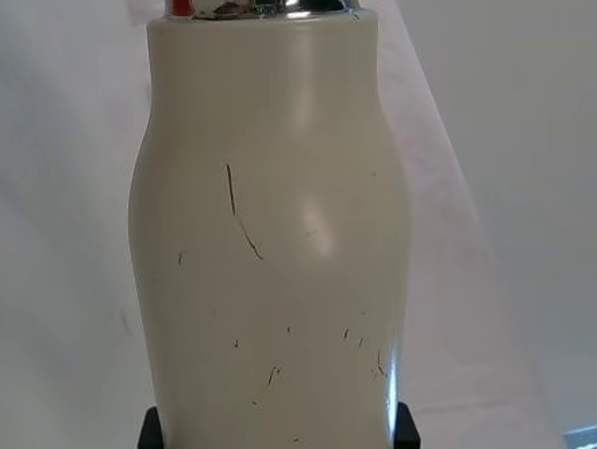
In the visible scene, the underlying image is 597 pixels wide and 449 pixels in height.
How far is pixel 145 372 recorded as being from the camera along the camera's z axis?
0.370 metres

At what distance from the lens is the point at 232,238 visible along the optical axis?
10.9 cm

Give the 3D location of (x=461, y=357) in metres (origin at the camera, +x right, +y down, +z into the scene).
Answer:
(0.158, 0.131, 0.528)

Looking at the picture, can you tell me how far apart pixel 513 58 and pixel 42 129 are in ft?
1.942

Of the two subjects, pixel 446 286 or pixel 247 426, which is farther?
pixel 446 286

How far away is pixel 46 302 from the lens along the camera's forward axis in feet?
0.897

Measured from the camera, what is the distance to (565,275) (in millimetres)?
708

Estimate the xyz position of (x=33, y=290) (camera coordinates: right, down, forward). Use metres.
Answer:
(-0.138, 0.034, 0.264)

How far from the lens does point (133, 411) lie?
1.088 ft

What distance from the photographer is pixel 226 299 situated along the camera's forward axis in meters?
0.114

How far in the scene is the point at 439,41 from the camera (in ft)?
2.332

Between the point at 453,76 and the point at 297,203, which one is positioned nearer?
the point at 297,203

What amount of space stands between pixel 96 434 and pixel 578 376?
2.104ft

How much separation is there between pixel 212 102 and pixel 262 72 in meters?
0.011

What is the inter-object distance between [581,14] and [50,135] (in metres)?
0.657

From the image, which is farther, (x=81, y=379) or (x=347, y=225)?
(x=81, y=379)

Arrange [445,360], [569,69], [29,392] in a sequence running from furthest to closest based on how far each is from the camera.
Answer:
1. [569,69]
2. [445,360]
3. [29,392]

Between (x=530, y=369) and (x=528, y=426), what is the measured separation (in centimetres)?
5.3

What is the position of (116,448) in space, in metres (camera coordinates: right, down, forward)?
(-0.106, 0.130, 0.296)

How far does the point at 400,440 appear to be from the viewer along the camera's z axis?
0.500 ft

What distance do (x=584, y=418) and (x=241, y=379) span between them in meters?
0.727

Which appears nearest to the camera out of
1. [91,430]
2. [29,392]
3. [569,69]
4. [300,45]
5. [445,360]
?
[300,45]

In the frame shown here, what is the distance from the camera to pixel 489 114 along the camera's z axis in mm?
707
